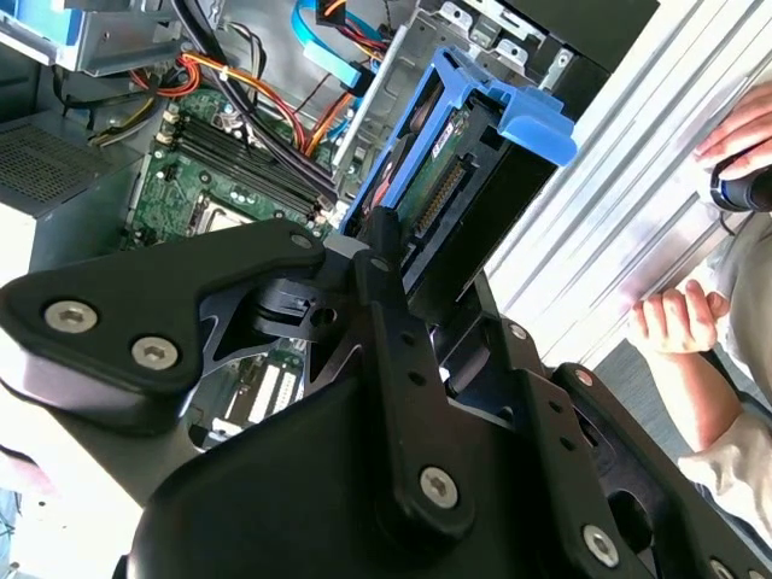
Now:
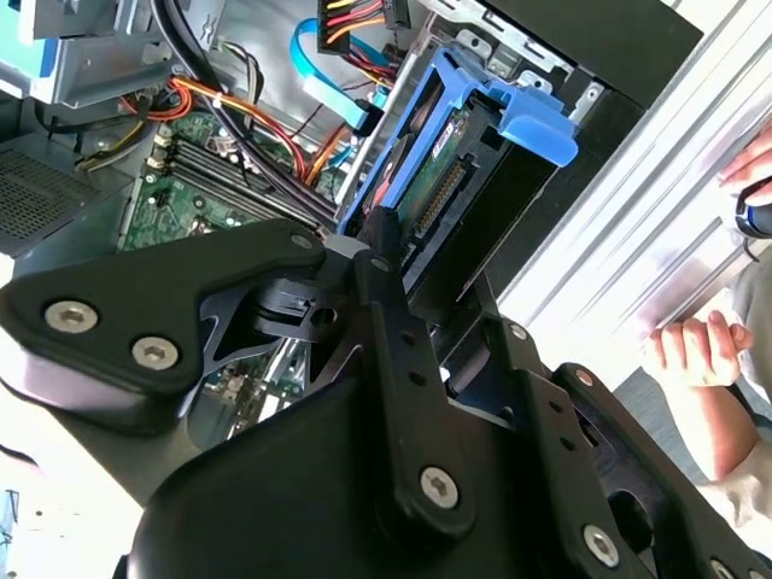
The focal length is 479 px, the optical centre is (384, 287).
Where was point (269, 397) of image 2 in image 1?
[270, 367]
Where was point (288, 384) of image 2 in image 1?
[289, 355]
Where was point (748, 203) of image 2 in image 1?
[721, 177]
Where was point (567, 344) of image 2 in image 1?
[552, 321]
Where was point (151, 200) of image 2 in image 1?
[159, 175]
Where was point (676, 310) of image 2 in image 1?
[658, 283]
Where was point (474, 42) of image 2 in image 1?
[456, 14]
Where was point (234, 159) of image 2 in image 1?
[238, 135]
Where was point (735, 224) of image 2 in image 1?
[711, 199]
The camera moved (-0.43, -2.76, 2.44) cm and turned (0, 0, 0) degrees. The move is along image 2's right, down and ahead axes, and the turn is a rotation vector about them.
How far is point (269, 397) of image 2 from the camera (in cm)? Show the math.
Same point in image 1: (270, 367)
Lens distortion: small
With the camera's turn undone = (270, 367) rotated by (0, 0, 0) degrees = (270, 367)
Parallax in y = 367 - 397 = -30 px
Pixels from centre = 367 - 287 = 80 px
Depth = (focal length * move down - pixels from centre * move ahead) / parallax = (479 * (-2.76) - 80 * 2.44) / (-30) = (-1322.04 - 195.2) / (-30) = -1517.24 / (-30) = 50.6 cm
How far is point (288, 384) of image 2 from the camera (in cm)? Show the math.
Same point in image 1: (289, 355)
Lens distortion: small
With the camera's turn undone = (289, 355) rotated by (0, 0, 0) degrees = (289, 355)
Parallax in y = 355 - 384 = -29 px
Pixels from centre = 355 - 287 = 68 px
Depth = (focal length * move down - pixels from centre * move ahead) / parallax = (479 * (-2.76) - 68 * 2.44) / (-29) = (-1322.04 - 165.92) / (-29) = -1487.96 / (-29) = 51.3 cm
